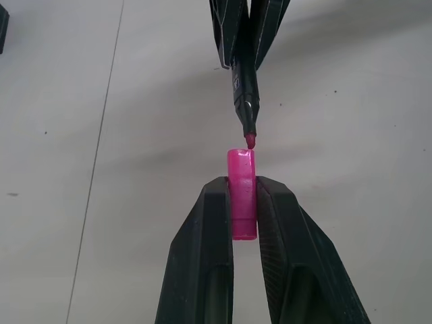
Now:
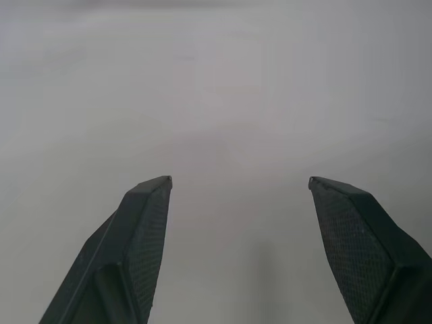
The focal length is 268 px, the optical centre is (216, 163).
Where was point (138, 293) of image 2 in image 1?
on the gripper
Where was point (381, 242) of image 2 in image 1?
on the gripper
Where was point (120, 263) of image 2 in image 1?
on the gripper
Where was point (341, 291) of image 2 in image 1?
on the gripper
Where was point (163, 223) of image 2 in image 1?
on the gripper
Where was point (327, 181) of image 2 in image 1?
on the gripper
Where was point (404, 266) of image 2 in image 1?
on the gripper
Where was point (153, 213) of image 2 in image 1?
on the gripper
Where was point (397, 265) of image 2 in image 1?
on the gripper
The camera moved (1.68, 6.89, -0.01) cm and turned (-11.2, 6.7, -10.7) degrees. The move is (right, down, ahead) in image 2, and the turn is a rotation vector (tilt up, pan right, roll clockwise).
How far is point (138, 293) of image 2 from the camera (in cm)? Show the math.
Match in image 1: it moves with the camera, so can't triangulate
Depth ≈ 6.5 cm
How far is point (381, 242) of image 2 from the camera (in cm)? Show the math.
Match in image 1: it moves with the camera, so can't triangulate
Depth ≈ 6.1 cm
